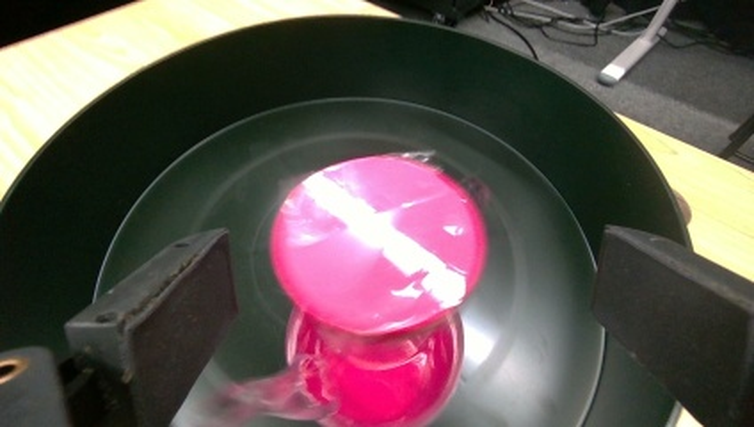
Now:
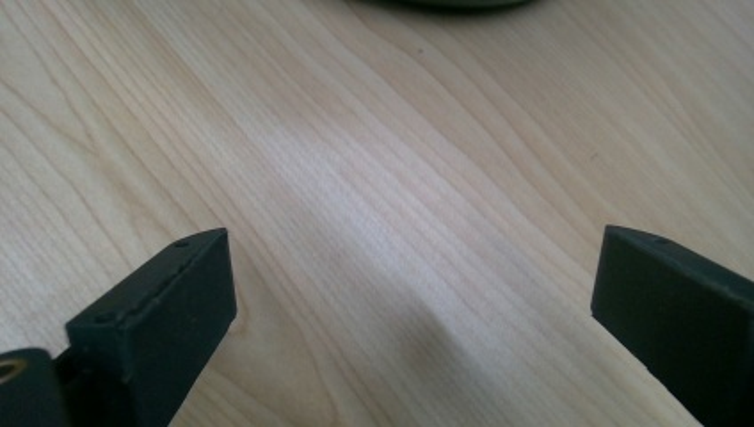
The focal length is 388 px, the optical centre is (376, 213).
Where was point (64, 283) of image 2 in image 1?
out of view
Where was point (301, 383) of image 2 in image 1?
out of view
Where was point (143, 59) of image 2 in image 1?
out of view
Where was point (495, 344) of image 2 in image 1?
out of view
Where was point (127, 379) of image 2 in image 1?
on the gripper
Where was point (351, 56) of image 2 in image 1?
out of view
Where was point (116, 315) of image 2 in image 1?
on the gripper
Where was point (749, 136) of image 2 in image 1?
out of view
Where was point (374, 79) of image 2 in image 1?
out of view
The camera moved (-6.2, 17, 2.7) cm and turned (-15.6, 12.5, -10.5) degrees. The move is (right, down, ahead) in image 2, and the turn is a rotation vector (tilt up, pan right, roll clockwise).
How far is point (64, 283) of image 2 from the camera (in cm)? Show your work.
Same point in image 1: out of view, so can't triangulate
Estimated depth ≈ 9.7 cm
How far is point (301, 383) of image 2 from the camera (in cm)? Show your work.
Same point in image 1: out of view, so can't triangulate
Estimated depth ≈ 10.5 cm
